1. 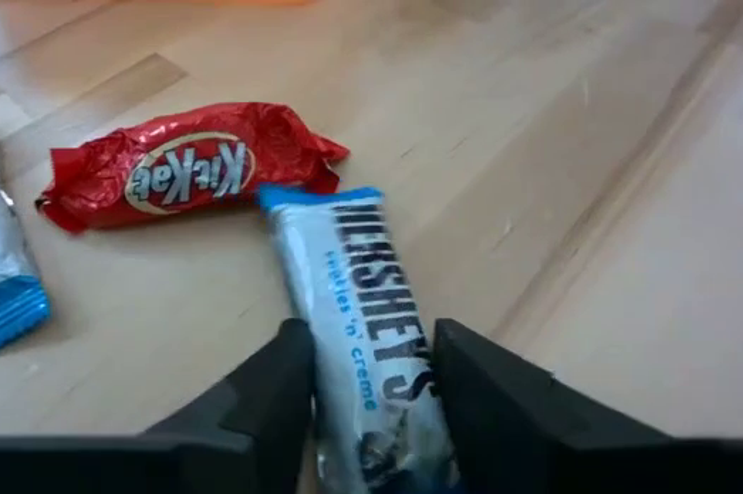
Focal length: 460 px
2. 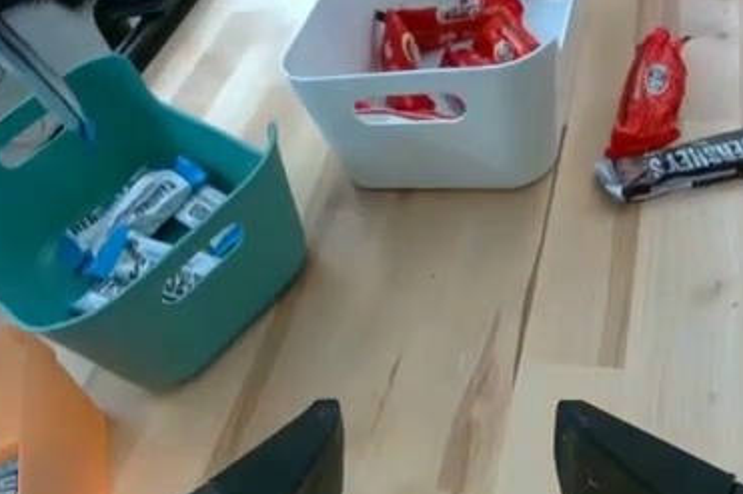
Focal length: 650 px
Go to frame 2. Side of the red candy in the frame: right.
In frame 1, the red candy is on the left.
